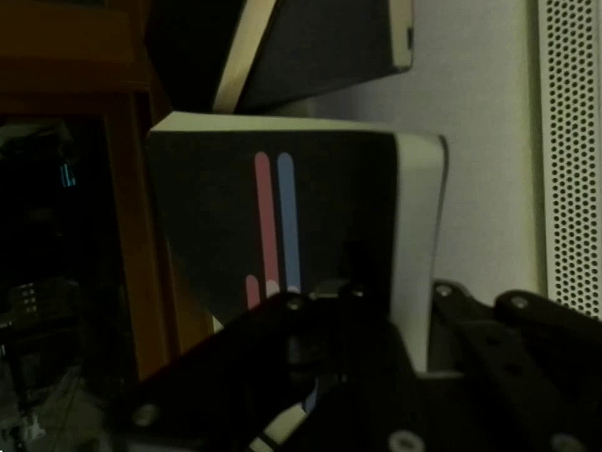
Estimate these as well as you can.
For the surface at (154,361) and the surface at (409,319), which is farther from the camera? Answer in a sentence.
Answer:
Of the surface at (154,361) and the surface at (409,319), the one farther from the camera is the surface at (154,361).
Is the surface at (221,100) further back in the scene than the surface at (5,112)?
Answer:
no
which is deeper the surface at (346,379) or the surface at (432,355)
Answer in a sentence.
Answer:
Out of the surface at (346,379) and the surface at (432,355), the one further from the camera is the surface at (432,355).
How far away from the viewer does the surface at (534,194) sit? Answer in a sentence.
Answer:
From where the picture was taken, the surface at (534,194) is about 32.1 centimetres away.
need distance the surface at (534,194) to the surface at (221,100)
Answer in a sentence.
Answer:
Between the surface at (534,194) and the surface at (221,100), the distance is 22.4 centimetres.
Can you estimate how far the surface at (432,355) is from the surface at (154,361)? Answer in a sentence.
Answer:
Going straight from the surface at (154,361) to the surface at (432,355) covers 29.2 centimetres.
